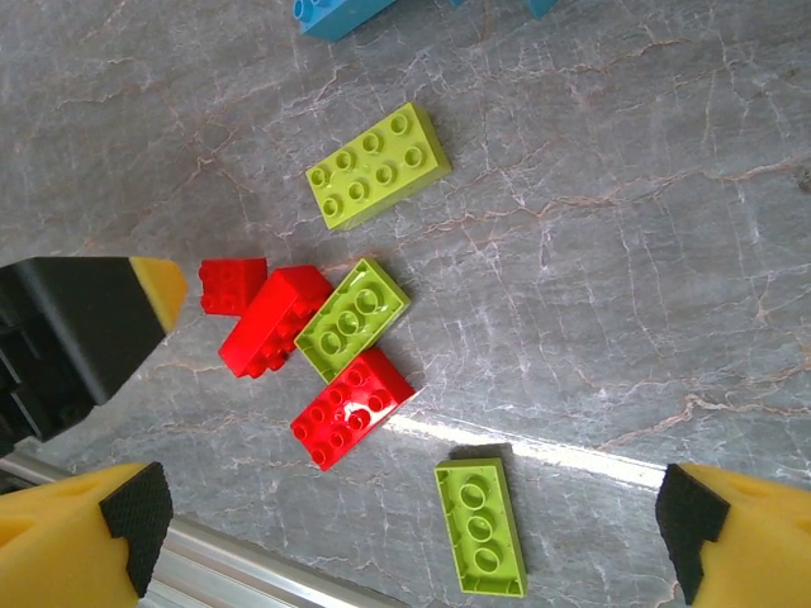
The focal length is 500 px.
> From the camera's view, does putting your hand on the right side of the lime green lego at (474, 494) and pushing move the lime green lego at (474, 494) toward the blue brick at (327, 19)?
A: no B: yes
B: yes
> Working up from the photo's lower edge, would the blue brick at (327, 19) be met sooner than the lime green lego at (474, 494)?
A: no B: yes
A: no
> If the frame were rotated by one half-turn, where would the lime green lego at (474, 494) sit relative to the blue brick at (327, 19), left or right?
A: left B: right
A: left
